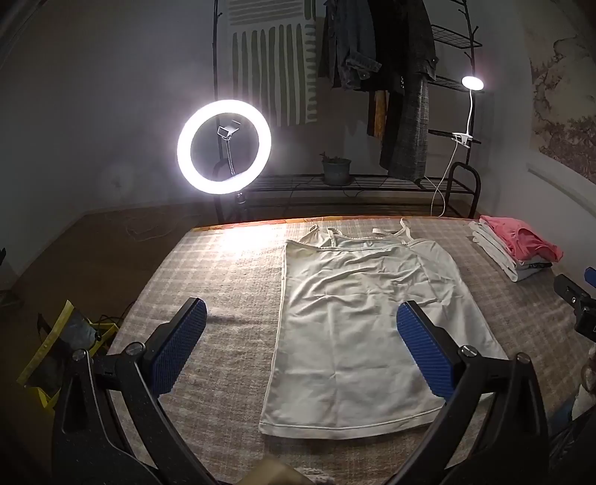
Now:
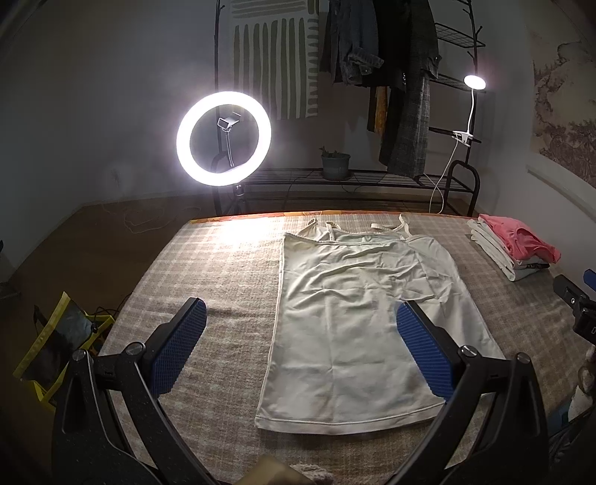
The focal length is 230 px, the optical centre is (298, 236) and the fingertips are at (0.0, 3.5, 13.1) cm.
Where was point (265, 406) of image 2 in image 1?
[269, 411]
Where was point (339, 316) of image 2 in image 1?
[341, 322]
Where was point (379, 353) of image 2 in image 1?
[382, 357]
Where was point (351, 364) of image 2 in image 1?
[354, 369]
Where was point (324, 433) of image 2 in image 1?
[328, 438]
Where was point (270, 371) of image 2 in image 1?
[274, 377]
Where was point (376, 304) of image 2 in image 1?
[378, 309]
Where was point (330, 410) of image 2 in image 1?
[334, 416]
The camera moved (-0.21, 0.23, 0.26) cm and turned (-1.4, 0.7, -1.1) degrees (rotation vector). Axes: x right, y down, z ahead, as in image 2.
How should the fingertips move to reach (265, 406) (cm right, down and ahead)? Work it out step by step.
Match in image 1: (269, 411)
Lens distortion: too large to triangulate
Depth by eye: about 21.9 cm
Right of the camera: about -4.0 cm
Down from the camera: about 20.4 cm
From the fingertips = (right, down, depth) - fingertips = (-4.0, 20.4, 21.9) - (0.0, 3.5, 13.1) = (-4.0, 16.9, 8.8) cm
Is that point where the fingertips would close? no
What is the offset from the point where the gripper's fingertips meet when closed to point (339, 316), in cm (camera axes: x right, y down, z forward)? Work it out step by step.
Match in image 1: (341, 322)
Lens distortion: small
Without the rotation = (341, 322) rotated by (1.4, -0.7, 1.1) degrees = (336, 316)
Shift in x = 336 - 339 = -3 px, too small to triangulate
Depth by eye: about 33.7 cm
Right of the camera: about 6.2 cm
Down from the camera: about 12.4 cm
From the fingertips = (right, down, depth) - fingertips = (6.2, 12.4, 33.7) - (0.0, 3.5, 13.1) = (6.2, 8.9, 20.6) cm
Is that point where the fingertips would close? no
